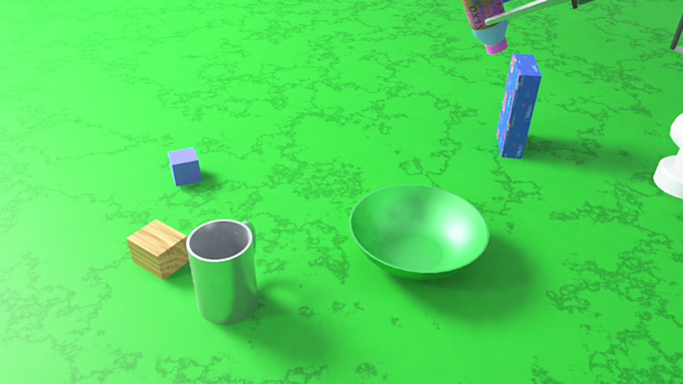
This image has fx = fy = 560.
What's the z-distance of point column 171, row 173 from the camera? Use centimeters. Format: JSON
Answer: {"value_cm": 96}
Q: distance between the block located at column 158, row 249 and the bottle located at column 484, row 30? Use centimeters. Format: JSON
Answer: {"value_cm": 53}
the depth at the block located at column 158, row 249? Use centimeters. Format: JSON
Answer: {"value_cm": 74}
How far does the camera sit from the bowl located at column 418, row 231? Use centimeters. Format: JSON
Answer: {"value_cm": 84}
